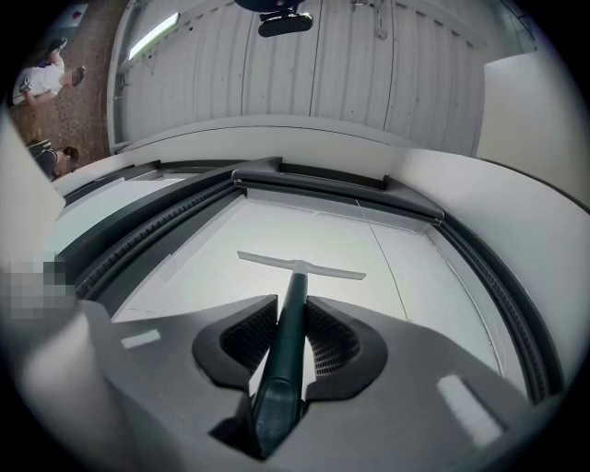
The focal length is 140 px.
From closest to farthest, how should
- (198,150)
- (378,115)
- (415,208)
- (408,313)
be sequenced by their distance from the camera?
(408,313) → (415,208) → (378,115) → (198,150)

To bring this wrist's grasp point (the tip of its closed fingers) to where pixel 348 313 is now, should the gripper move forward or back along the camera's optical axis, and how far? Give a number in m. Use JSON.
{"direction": "back", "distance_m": 0.034}

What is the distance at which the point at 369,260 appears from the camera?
0.998 ft

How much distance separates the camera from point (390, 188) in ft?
2.84

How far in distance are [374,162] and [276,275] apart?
113.3 centimetres

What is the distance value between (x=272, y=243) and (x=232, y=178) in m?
0.30

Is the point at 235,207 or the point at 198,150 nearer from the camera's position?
the point at 235,207

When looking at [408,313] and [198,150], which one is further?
[198,150]

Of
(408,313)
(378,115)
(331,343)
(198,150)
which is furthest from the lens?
(198,150)

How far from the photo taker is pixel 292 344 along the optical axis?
7.5 cm

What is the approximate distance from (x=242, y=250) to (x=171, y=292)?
0.16 metres

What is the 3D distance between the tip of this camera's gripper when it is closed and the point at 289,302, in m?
0.007

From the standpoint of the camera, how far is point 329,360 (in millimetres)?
70

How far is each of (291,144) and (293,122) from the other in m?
0.20

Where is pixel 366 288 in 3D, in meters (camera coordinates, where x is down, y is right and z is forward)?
(0.105, 0.134, 0.238)

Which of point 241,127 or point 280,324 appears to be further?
point 241,127

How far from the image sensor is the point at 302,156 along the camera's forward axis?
102.4 cm

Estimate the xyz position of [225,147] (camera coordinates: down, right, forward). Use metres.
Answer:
(-0.774, -0.635, 1.068)

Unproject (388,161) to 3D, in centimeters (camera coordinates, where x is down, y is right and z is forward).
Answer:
(-55.3, 72.5, 90.3)

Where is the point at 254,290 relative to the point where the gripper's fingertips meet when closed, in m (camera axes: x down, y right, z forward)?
(0.043, -0.060, 0.108)

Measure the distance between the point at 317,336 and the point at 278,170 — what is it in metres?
1.10

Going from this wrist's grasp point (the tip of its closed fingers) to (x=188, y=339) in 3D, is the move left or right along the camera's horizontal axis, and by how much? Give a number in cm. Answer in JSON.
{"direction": "left", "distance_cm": 3.7}

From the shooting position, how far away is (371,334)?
52mm

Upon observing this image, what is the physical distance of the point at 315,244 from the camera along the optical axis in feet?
1.10

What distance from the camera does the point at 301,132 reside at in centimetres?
93.6

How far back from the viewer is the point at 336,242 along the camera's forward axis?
1.145 feet

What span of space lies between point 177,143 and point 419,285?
2.10 m
